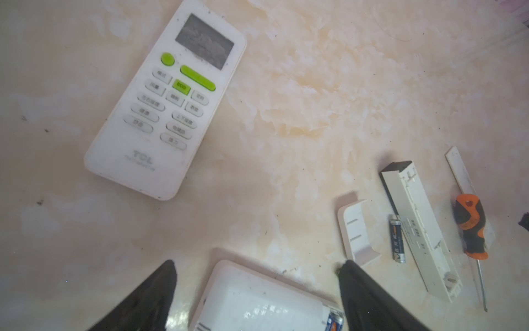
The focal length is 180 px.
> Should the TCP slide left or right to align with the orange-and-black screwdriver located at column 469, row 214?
Pretty sure it's right.
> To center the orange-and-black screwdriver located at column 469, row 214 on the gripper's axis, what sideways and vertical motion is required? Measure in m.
Shift 0.278 metres right and 0.073 metres down.
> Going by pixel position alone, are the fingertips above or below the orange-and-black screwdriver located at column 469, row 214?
The fingertips appear below the orange-and-black screwdriver located at column 469, row 214 in the picture.
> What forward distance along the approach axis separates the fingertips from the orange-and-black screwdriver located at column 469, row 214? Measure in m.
0.123 metres.
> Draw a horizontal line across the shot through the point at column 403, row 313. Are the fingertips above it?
Yes.
